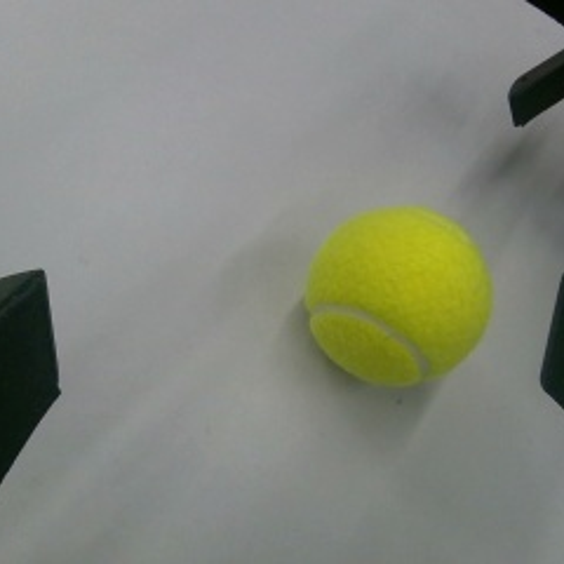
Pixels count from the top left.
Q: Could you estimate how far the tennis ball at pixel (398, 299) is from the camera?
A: 15.9 cm
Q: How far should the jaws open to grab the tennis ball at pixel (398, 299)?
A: 6.1 cm
